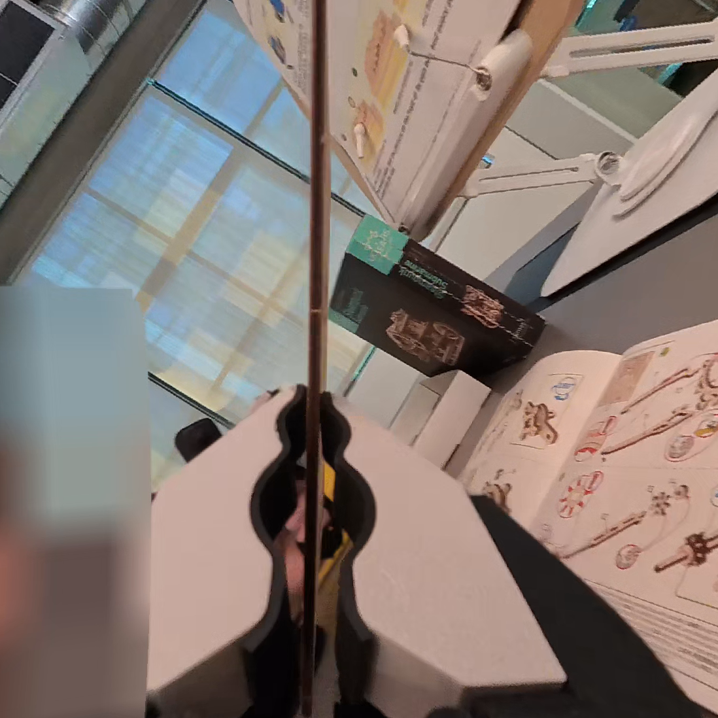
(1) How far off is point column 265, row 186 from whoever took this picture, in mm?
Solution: Roughly 3473 mm from the viewpoint.
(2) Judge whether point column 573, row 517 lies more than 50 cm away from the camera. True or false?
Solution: false
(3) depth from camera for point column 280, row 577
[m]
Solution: About 0.073 m.
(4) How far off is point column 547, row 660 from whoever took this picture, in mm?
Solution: Point column 547, row 660 sits about 64 mm away.
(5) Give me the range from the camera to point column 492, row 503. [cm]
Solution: Close to 9.2 cm.
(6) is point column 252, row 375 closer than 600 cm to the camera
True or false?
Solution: true
